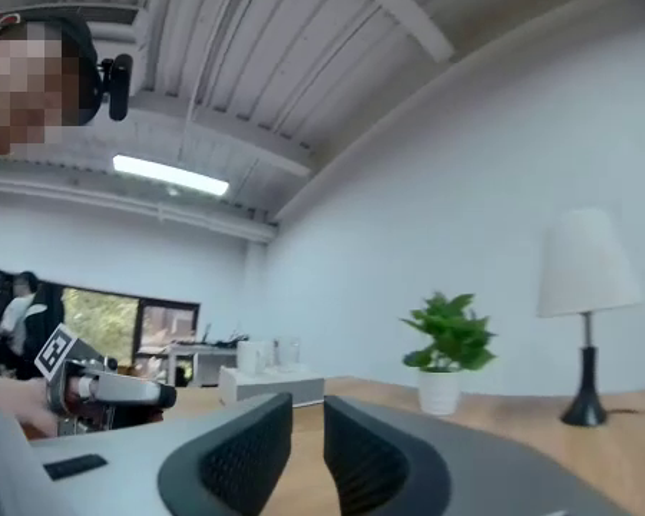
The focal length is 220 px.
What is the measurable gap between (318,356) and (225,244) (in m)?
2.713

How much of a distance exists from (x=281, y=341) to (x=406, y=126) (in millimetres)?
1796

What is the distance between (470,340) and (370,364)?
45.60 inches

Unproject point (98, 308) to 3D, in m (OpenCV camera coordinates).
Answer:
(-3.423, 0.662, 2.262)

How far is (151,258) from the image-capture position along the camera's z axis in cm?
287.8

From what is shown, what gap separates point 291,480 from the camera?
17.2 cm

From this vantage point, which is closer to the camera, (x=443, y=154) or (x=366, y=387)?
(x=366, y=387)

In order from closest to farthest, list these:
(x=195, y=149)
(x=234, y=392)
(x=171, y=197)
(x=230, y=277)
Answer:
(x=234, y=392)
(x=195, y=149)
(x=171, y=197)
(x=230, y=277)

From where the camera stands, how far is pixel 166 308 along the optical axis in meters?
2.956

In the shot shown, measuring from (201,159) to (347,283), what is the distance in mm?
2533

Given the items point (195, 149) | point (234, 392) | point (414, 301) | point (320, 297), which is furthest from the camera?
point (195, 149)

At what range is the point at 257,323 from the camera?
3.185 m

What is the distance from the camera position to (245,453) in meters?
0.062

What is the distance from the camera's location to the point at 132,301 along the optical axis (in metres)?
2.615

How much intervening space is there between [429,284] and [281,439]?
1.315 metres

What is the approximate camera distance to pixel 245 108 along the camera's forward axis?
1985 mm

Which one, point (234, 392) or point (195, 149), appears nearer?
point (234, 392)

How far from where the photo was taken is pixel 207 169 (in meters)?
2.796

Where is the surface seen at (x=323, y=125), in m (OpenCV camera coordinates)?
(0.029, -1.428, 2.207)

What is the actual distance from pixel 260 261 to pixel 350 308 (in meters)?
2.290

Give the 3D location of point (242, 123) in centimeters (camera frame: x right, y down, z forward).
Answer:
(-80.5, -145.0, 207.8)

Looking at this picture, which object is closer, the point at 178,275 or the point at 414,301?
the point at 414,301

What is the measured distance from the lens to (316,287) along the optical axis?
7.103 ft
